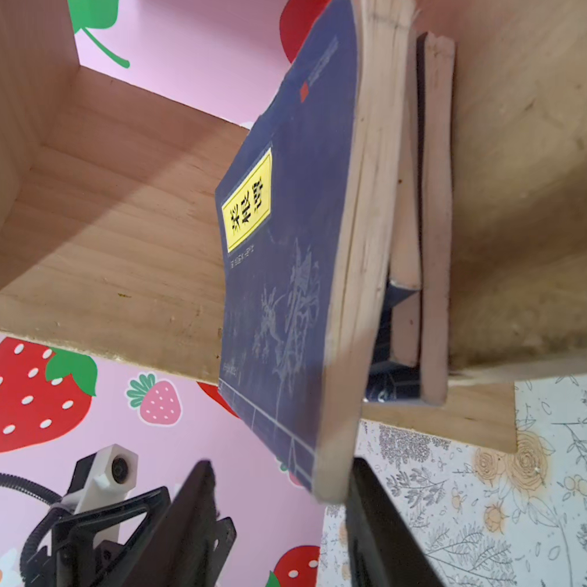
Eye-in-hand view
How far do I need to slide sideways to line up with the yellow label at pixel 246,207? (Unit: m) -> About 0.019 meters to the left, I think.
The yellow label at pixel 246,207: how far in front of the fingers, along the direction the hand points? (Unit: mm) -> Around 131 millimeters to go.
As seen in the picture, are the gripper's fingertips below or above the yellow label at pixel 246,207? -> The gripper's fingertips appear below the yellow label at pixel 246,207 in the picture.
